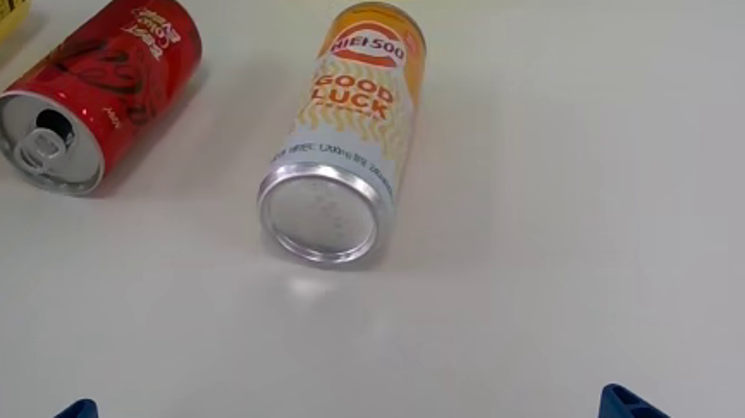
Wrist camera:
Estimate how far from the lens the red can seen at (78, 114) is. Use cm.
27 cm.

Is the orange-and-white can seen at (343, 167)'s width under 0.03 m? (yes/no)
No.

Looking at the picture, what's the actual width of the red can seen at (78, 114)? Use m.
0.05 m.

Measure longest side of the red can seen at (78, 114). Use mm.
110 mm.

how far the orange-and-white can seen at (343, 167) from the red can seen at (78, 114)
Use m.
0.11 m.

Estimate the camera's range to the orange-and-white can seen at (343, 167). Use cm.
24 cm.

